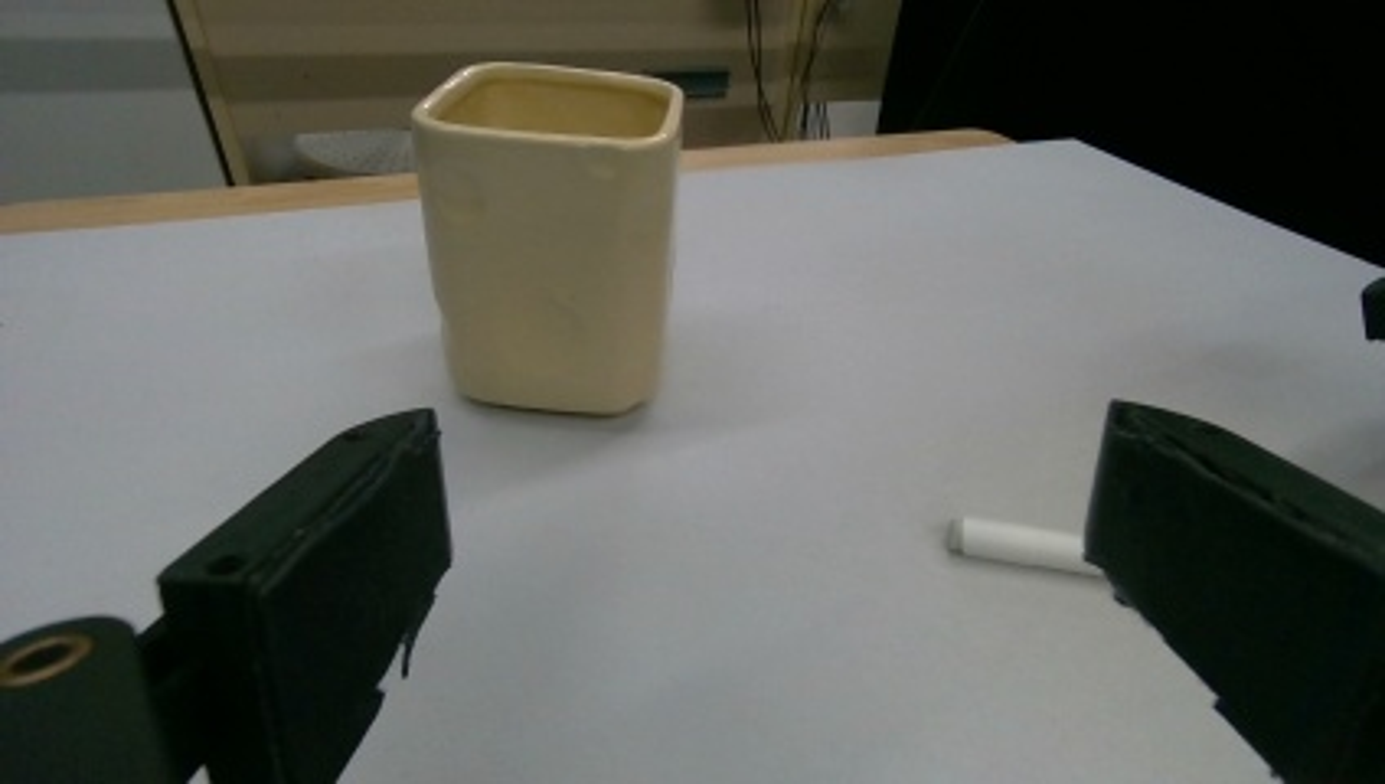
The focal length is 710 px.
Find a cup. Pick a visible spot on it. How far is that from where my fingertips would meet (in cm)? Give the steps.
Where the fingertips would meet: pixel (753, 439), depth ≈ 11.4 cm
Cup: pixel (547, 138), depth ≈ 20.6 cm
Forward = object depth - fingertip depth = 20.6 - 11.4 = 9.2 cm
Right of the fingertips ≈ -5.2 cm
Down from the fingertips ≈ -8.1 cm
Straight-line distance = √(forward² + right² + down²) = √(9.2² + (-5.2)² + (-8.1)²) = 13.3 cm
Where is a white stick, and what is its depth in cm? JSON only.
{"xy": [994, 540], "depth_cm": 23.8}
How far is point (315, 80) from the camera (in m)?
1.24
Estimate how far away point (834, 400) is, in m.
0.30
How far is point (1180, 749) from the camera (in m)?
0.19
